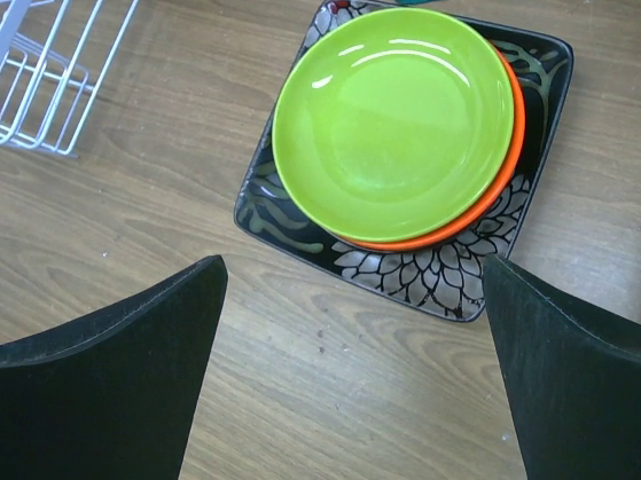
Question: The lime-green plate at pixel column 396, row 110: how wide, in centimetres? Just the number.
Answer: 14.9

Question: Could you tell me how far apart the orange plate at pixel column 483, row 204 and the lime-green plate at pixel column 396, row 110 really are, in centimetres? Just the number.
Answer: 8.4

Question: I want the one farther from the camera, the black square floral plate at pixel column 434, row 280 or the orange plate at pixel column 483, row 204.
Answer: black square floral plate

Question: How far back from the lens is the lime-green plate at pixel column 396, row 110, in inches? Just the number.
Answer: 11.2

